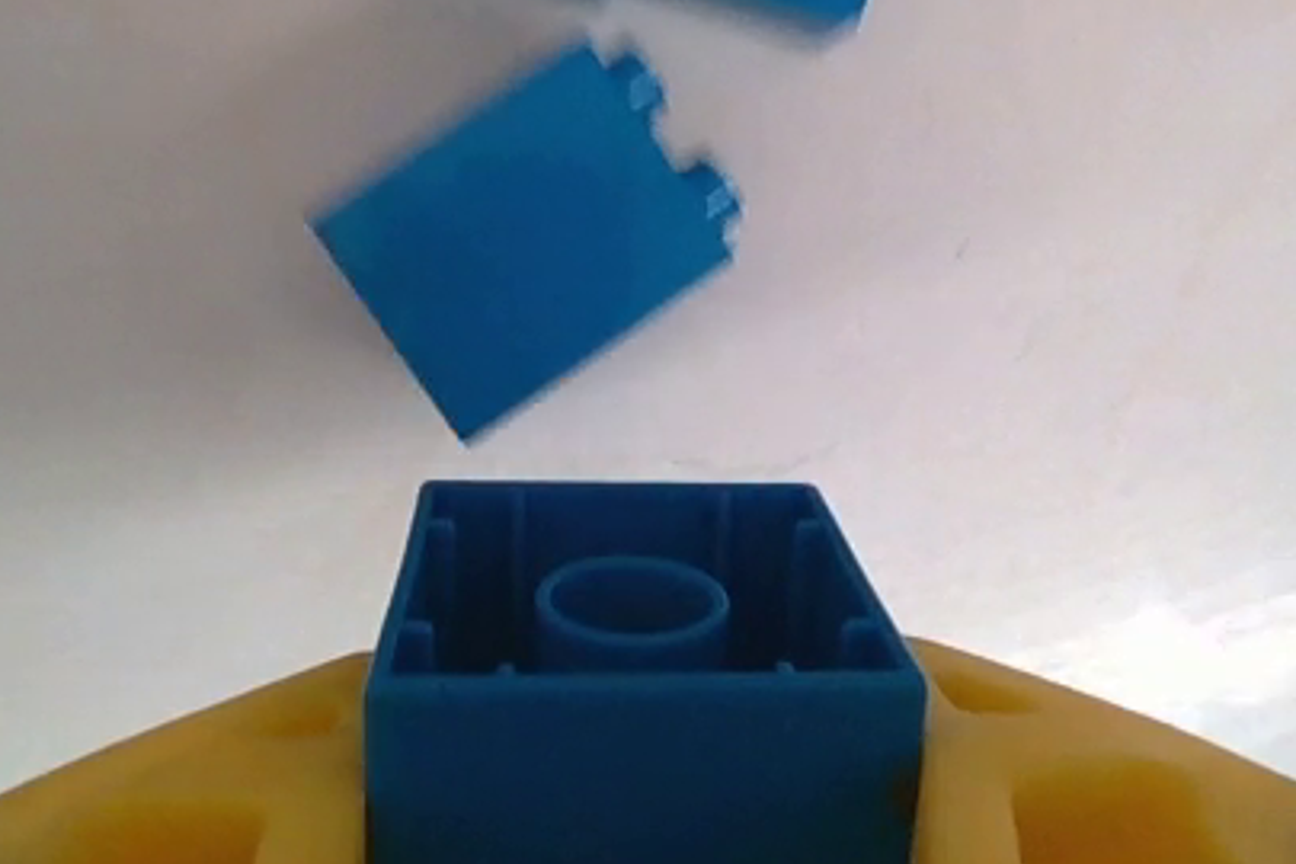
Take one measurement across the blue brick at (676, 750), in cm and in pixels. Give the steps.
Actual size ≈ 3.1 cm
Endpoints: (366, 750), (920, 750)
Size in pixels = 920 - 366 = 554 px
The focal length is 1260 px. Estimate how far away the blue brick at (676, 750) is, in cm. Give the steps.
Depth = focal length * actual size / size in pixels = 1260 * 3.1 / 554 = 7.1 cm
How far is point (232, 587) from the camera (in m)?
0.17
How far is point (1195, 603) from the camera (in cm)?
18.3
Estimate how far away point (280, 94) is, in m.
0.17
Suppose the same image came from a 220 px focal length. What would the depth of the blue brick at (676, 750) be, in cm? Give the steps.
Depth = focal length * actual size / size in pixels = 220 * 3.1 / 554 = 1.2 cm
